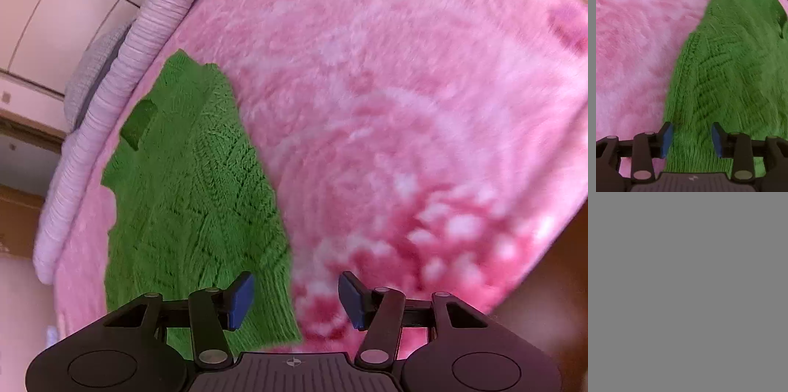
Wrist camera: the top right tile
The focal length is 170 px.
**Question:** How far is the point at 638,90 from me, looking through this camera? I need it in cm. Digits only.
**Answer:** 18.1

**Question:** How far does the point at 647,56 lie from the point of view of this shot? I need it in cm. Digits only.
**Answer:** 19.4

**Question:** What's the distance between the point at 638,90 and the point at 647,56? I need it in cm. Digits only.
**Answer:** 4.3

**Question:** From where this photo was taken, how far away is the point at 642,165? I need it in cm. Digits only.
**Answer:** 7.0

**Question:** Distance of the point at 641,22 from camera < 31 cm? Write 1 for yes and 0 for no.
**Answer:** 1

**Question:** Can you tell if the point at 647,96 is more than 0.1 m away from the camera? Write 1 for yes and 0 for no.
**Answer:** 1

